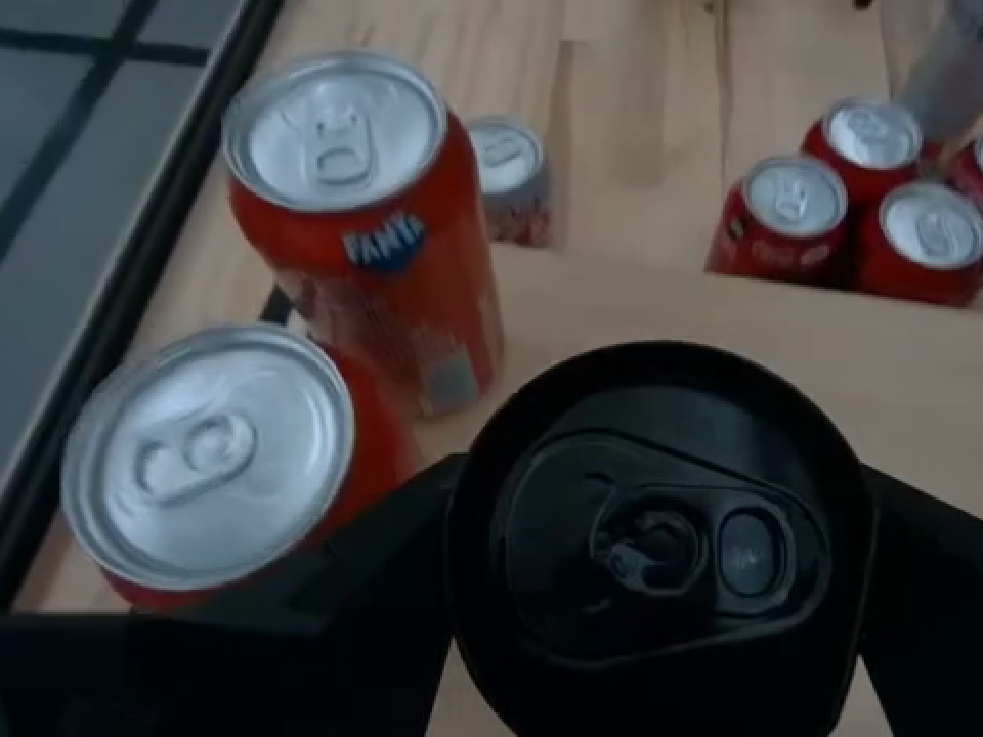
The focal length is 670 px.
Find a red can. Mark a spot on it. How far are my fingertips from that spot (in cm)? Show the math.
Where the fingertips would meet: at (649, 490), depth ≈ 11.0 cm
Red can: at (781, 232), depth ≈ 33.4 cm
Ahead = object depth − fingertip depth = 33.4 − 11.0 = 22.4 cm
Right of the fingertips ≈ 8.7 cm
Down from the fingertips ≈ -9.1 cm
Distance = √(ahead² + right² + down²) = √(22.4² + 8.7² + (-9.1)²) = 25.7 cm
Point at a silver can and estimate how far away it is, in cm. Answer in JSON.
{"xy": [508, 144], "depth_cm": 35.2}
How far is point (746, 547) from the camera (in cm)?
8.2
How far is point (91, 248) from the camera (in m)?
1.434
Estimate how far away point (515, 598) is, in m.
0.082
